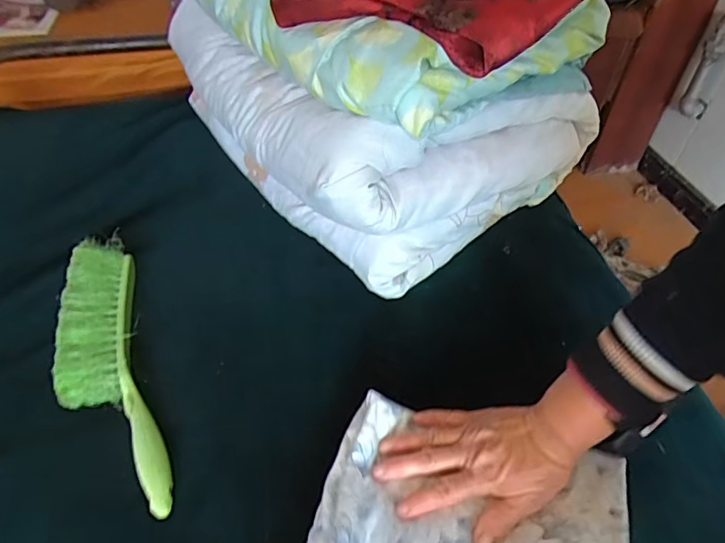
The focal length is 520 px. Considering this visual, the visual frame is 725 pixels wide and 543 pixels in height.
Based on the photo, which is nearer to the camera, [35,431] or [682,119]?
[35,431]

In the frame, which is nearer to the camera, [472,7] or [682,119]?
[472,7]

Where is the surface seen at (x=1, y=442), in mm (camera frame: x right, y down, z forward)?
(-326, 155, 466)

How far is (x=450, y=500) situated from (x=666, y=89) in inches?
57.23

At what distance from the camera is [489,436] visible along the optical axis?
1.394 ft

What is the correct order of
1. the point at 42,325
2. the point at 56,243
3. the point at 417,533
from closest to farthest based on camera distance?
the point at 417,533 < the point at 42,325 < the point at 56,243

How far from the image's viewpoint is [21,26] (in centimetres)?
113.3

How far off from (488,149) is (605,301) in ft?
0.789

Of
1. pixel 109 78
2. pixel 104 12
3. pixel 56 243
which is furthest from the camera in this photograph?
pixel 104 12

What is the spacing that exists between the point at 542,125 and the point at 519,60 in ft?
0.454

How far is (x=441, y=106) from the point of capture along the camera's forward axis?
0.492m

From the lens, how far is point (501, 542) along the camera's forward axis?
39.3cm

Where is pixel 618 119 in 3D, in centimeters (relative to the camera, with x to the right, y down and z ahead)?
(71.6, -42.6, 144.2)

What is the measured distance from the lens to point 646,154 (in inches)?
60.85

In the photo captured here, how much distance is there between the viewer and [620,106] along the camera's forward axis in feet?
4.657

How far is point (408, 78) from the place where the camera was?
0.463 m

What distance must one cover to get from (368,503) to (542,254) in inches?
15.56

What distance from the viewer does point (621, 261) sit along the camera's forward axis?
128.3 centimetres

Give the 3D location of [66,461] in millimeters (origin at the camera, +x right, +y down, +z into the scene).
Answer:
(-259, 167, 451)

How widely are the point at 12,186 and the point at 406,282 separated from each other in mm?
569

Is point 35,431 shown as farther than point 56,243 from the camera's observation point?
No

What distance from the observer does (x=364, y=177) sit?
50.4 centimetres

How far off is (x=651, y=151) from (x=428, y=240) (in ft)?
4.214
